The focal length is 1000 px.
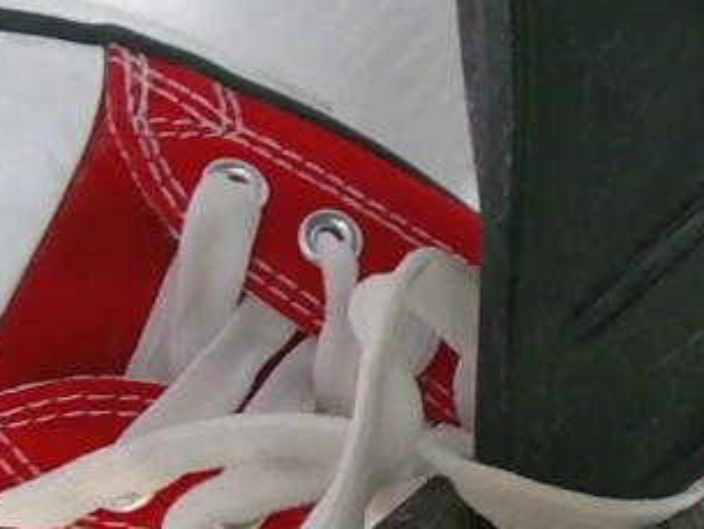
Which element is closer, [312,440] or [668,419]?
[668,419]

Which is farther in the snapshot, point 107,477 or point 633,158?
point 107,477

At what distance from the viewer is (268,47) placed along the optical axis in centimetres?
21.3

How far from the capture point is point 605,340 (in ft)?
0.368

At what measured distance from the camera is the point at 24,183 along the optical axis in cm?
15.5

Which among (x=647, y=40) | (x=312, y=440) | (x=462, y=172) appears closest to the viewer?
(x=647, y=40)

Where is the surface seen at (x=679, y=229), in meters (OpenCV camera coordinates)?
(0.035, -0.004, 0.105)

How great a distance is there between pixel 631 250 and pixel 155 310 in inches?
3.11

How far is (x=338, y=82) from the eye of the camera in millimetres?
216

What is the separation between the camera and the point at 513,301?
116mm

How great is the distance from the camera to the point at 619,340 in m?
0.111

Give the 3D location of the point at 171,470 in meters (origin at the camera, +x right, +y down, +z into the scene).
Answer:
(-0.025, 0.029, 0.150)

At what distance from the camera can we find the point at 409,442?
0.138 metres

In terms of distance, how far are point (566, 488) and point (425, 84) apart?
123mm

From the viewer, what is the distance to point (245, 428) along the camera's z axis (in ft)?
0.489

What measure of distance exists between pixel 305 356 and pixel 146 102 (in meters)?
0.044

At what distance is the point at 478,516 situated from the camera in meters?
0.126

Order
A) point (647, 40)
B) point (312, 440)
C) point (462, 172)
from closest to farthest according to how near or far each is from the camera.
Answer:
point (647, 40) < point (312, 440) < point (462, 172)

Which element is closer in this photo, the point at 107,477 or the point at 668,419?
the point at 668,419

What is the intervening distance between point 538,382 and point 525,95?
0.033 metres

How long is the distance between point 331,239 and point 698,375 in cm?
7.2

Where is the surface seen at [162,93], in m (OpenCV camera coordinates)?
(-0.027, -0.025, 0.167)
